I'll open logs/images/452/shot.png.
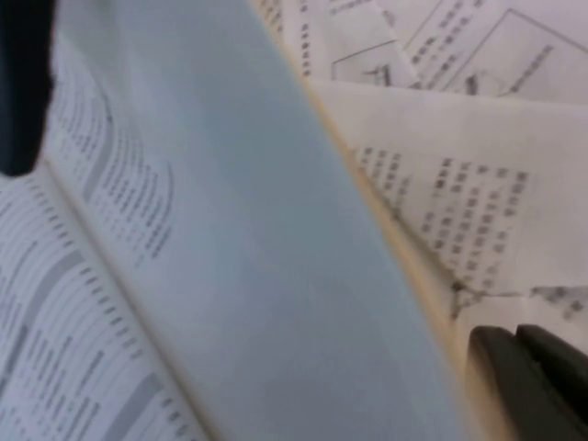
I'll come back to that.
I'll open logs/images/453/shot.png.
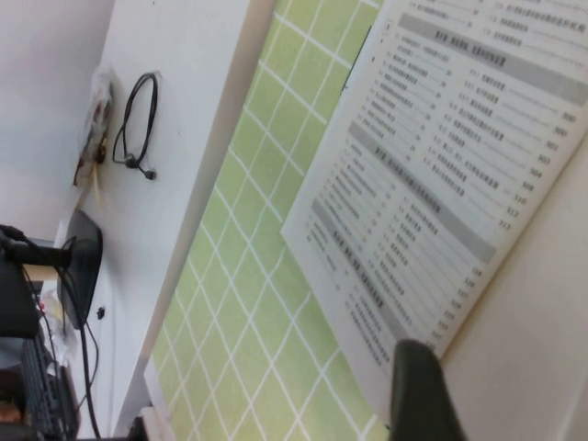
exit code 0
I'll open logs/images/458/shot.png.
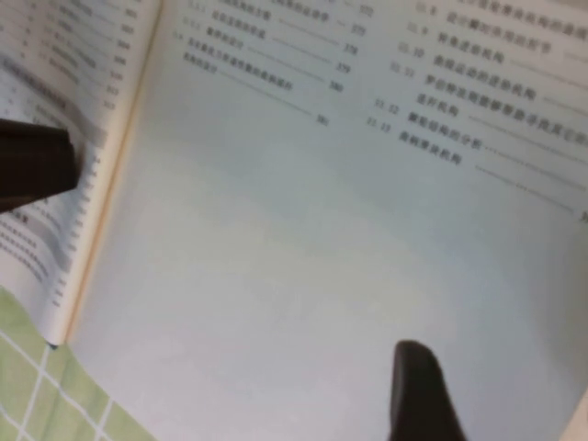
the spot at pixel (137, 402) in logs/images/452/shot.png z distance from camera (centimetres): 19.2
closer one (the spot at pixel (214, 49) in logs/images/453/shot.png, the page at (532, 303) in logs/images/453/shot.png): page at (532, 303) in logs/images/453/shot.png
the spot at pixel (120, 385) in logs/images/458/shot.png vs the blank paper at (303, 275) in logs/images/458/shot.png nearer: blank paper at (303, 275) in logs/images/458/shot.png
